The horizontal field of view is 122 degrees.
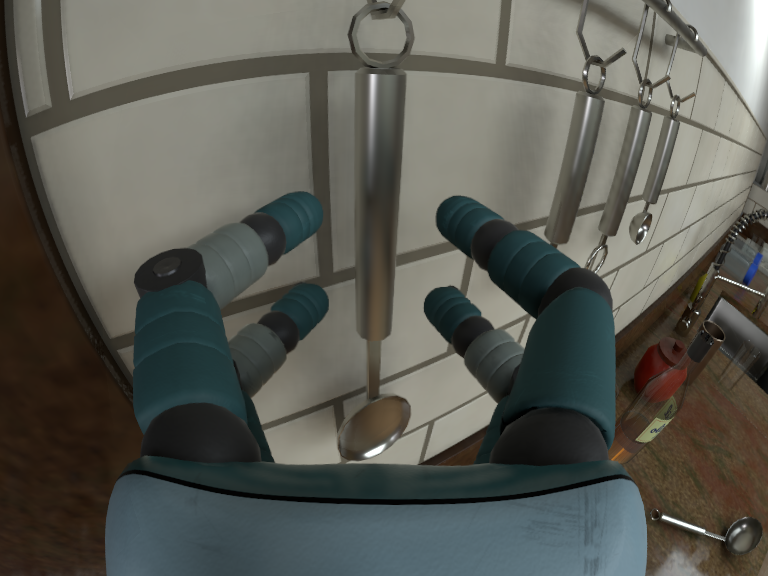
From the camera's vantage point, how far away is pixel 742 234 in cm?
148.2

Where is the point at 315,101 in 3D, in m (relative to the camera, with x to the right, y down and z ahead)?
(-0.028, -0.077, 0.133)

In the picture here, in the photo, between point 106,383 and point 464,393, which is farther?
point 464,393

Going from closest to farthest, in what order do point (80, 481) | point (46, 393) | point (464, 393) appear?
point (46, 393)
point (80, 481)
point (464, 393)

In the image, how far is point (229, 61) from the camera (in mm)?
107

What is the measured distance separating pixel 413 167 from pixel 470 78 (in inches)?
2.24

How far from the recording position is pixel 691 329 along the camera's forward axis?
0.78 m

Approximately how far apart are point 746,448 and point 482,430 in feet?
2.32

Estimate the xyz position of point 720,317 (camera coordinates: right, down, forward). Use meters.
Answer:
(1.341, 0.118, 0.985)

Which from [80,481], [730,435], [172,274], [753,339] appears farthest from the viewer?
[753,339]

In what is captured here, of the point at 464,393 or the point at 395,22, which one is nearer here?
the point at 395,22

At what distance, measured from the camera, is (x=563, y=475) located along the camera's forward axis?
3.5 cm

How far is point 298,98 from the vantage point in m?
0.13

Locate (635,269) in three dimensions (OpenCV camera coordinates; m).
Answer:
(0.397, -0.029, 0.471)

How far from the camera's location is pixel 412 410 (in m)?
0.32

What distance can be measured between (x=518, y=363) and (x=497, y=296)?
18.9cm

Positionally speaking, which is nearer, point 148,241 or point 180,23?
point 180,23

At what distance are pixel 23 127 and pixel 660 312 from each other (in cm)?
116.1

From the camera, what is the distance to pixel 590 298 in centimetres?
6.6

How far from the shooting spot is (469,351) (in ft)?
0.37

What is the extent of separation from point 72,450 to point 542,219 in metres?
0.36

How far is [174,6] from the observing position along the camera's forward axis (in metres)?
0.08

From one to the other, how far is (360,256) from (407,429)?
259 millimetres
